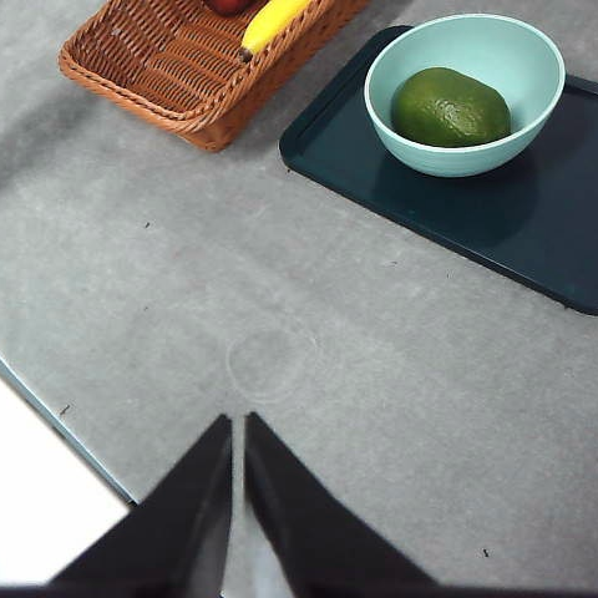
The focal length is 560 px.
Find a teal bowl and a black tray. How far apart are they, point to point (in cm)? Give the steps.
Teal bowl: pixel (456, 161), depth: about 34.8 cm
Black tray: pixel (525, 212), depth: about 37.0 cm
Offset across the image: about 6.1 cm
Depth offset = 37.0 - 34.8 = 2.2 cm
Straight-line distance = sqrt(offset across the image^2 + depth offset^2) = sqrt(6.1^2 + 2.2^2) = 6.5 cm
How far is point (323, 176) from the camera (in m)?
0.429
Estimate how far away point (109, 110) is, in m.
0.549
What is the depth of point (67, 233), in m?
0.484
